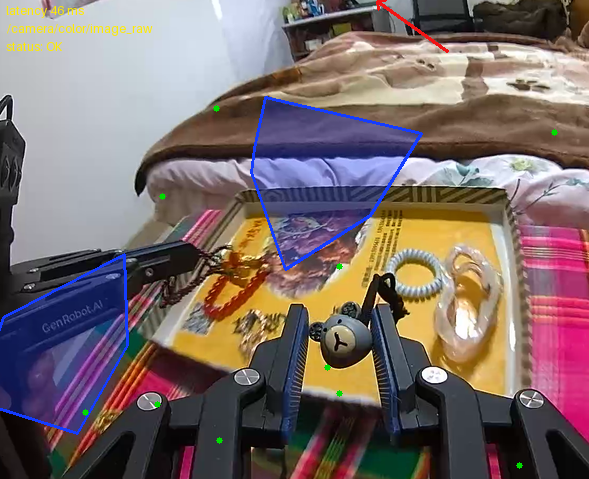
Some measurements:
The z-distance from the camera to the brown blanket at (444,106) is 64.3 cm.
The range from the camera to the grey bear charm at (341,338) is 10.5 cm.
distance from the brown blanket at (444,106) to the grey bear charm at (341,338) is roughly 71.5 cm
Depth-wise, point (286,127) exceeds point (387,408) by 67.0 cm.
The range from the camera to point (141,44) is 123.7 cm.
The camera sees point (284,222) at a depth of 39.6 cm.
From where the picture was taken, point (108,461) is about 4.8 cm away.
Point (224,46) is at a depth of 169.6 cm.
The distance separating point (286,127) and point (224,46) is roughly 138.3 cm.
